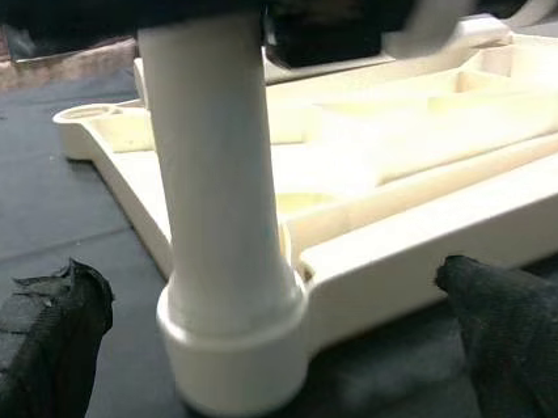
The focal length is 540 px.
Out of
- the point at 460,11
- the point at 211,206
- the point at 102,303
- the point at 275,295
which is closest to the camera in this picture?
the point at 102,303

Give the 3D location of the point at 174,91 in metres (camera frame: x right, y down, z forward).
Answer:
(-0.025, -0.028, 0.129)

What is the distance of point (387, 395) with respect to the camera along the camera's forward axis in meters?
0.19

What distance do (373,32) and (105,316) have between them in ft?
0.27

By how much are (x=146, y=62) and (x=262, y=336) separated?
0.09 metres

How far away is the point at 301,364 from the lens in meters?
0.18

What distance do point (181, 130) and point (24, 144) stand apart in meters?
0.44

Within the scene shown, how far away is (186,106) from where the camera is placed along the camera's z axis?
5.11 inches

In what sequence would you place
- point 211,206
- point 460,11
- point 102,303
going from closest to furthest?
point 102,303 → point 460,11 → point 211,206

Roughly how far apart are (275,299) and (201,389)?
0.04 metres

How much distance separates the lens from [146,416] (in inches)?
7.42

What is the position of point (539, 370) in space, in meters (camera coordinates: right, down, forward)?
(0.035, 0.022, 0.073)

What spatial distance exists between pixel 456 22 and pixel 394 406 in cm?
12.6

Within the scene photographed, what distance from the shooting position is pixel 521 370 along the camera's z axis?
0.08 metres

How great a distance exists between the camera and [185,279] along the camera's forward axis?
0.528 ft

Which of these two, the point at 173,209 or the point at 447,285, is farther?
the point at 173,209

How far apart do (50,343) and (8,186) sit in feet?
1.27

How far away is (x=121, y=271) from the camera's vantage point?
283mm

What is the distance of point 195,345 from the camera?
16.3 cm

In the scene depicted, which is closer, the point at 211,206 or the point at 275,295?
the point at 211,206

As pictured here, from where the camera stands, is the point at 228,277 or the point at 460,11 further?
the point at 228,277

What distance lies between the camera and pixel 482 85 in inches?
18.20

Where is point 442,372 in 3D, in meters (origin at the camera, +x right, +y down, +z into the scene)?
(0.060, 0.061, 0.199)
